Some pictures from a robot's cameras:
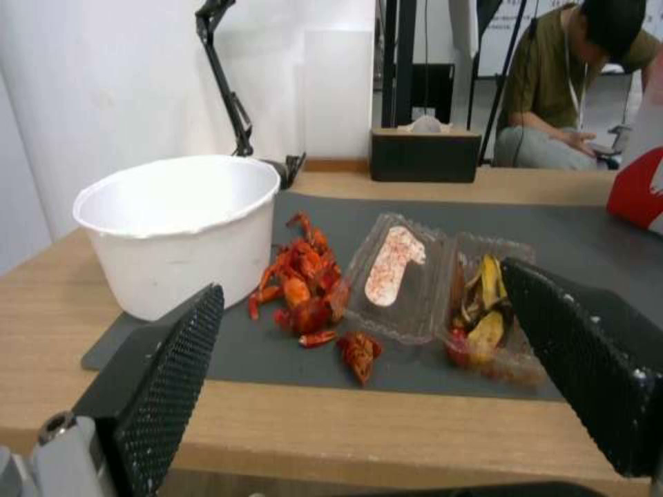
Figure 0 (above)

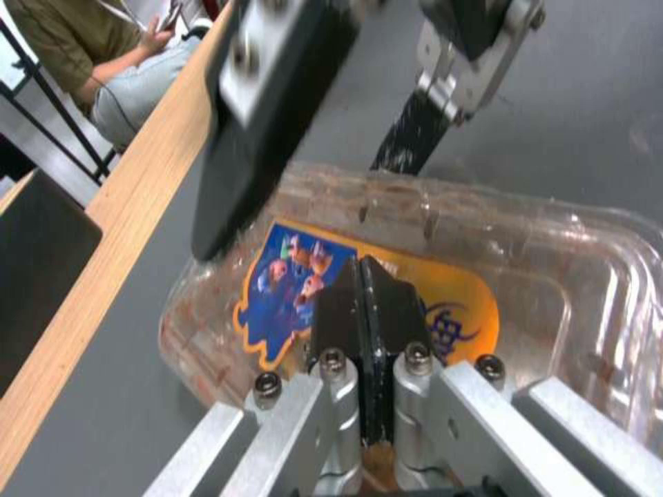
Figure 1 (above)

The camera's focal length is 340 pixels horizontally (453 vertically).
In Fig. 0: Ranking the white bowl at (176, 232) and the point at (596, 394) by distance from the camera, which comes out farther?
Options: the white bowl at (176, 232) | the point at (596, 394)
the white bowl at (176, 232)
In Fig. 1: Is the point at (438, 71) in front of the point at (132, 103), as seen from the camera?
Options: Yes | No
Yes
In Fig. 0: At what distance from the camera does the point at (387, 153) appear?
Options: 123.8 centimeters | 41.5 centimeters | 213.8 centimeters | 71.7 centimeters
71.7 centimeters
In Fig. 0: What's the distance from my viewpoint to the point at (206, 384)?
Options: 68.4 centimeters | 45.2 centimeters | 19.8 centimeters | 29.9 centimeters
29.9 centimeters
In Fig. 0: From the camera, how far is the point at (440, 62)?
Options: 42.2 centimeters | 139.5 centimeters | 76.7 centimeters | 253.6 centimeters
253.6 centimeters
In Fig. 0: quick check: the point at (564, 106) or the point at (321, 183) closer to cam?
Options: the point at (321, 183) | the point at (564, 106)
the point at (321, 183)
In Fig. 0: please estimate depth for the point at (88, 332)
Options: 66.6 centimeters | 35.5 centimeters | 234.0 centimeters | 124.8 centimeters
35.5 centimeters
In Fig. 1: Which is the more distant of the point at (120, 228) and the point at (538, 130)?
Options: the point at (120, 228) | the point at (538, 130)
the point at (120, 228)
